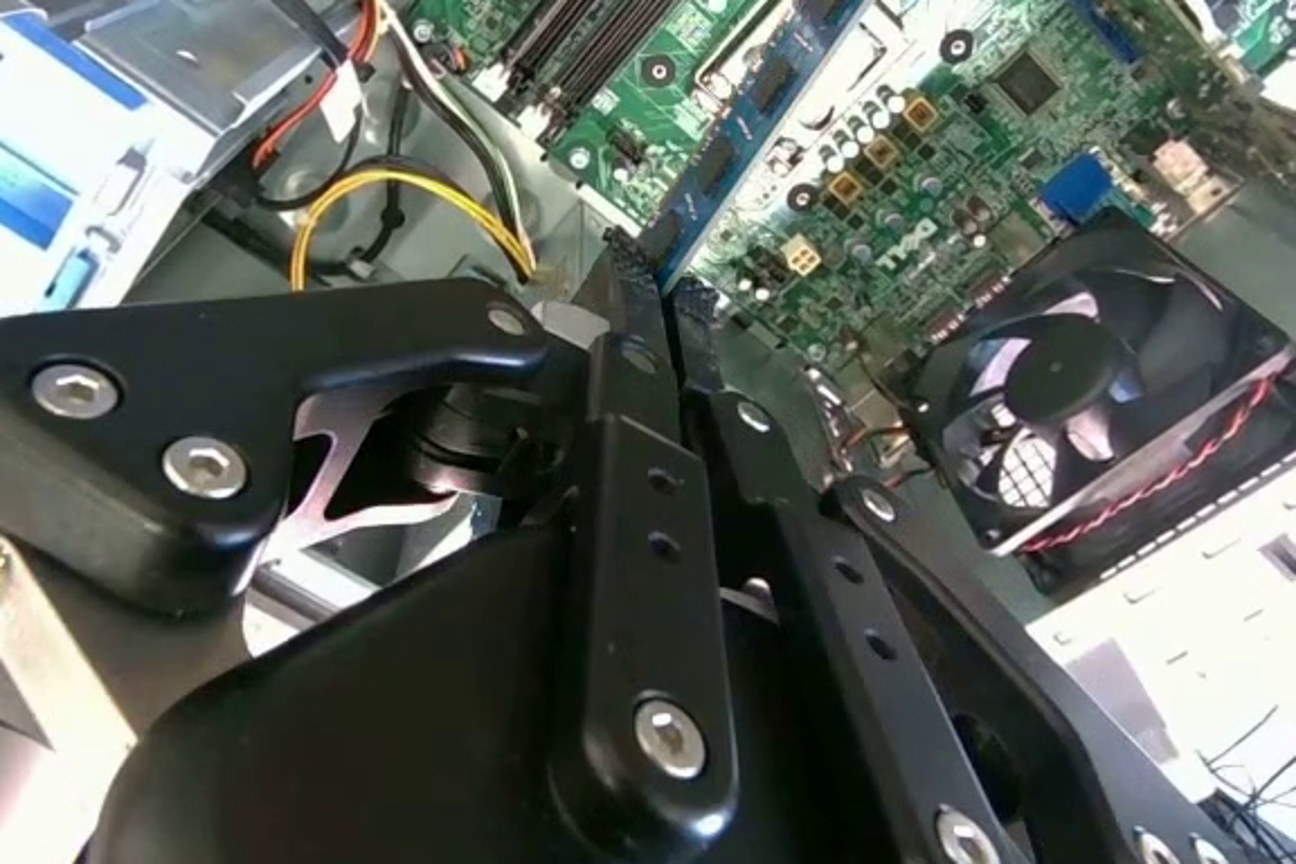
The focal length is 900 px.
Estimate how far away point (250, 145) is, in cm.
29.3
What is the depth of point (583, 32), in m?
0.309
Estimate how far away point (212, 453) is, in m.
0.076
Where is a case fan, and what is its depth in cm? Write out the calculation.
Position in the image: (1083, 397)
Opposite edges: (955, 494), (1238, 299)
Size in the image = sqrt((1238 - 955)^2 + (494 - 299)^2) = 344 px
Actual size ≈ 9.2 cm
Depth = focal length * actual size / size in the image = 900 * 9.2 / 344 = 24.1 cm
